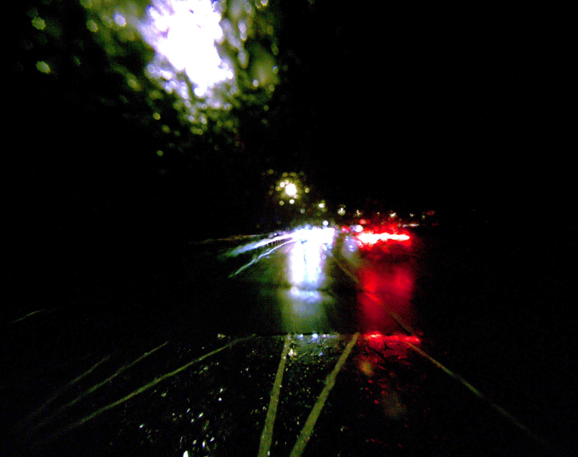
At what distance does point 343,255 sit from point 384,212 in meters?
4.86

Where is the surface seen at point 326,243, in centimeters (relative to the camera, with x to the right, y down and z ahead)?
(367, 127, 2047)

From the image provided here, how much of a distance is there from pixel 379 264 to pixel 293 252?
7570 millimetres

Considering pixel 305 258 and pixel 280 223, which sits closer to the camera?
pixel 305 258

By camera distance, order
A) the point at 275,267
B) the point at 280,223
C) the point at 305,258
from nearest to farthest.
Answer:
1. the point at 275,267
2. the point at 305,258
3. the point at 280,223

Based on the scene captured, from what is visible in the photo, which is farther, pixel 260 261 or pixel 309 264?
pixel 260 261

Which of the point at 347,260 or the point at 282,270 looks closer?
the point at 282,270

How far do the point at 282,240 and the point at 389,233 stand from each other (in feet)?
56.9

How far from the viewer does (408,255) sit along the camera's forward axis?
6.80 meters

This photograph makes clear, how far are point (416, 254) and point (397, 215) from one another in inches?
56.7

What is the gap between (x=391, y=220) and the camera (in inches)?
277

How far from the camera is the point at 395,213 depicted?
692cm

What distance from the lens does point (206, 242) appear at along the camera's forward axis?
12416 millimetres

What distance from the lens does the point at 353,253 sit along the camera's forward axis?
9.93 meters

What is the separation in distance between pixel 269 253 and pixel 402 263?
27.9 ft

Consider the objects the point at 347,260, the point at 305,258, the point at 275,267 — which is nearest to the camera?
the point at 275,267

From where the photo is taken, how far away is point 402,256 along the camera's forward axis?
22.4 feet

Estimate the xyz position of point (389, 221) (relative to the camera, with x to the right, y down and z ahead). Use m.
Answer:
(3.40, -0.31, 6.95)

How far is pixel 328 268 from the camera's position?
8.04 m

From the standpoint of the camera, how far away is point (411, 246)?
6.78 meters

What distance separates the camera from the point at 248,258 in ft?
37.4

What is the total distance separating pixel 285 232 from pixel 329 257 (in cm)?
2729

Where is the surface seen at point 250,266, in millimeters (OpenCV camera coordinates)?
(-1765, 1600, 9094)
